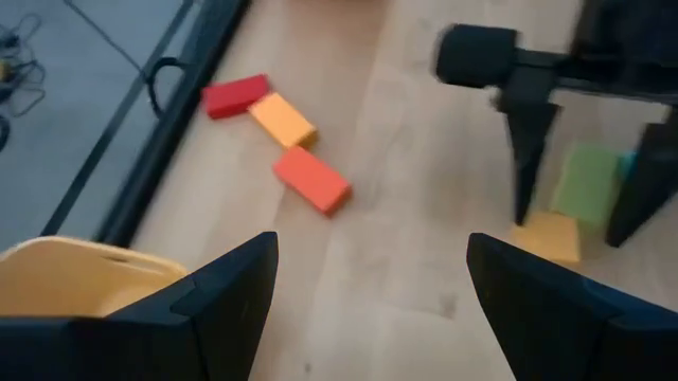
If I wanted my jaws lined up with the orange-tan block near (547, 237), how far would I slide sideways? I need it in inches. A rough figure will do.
Right by 4 inches.

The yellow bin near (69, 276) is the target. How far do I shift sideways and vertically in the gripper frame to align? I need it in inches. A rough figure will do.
Left by 7 inches, down by 3 inches.

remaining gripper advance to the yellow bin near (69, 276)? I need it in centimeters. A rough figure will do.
Approx. 9 centimeters.

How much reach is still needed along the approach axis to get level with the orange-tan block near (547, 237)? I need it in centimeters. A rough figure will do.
Approx. 9 centimeters.

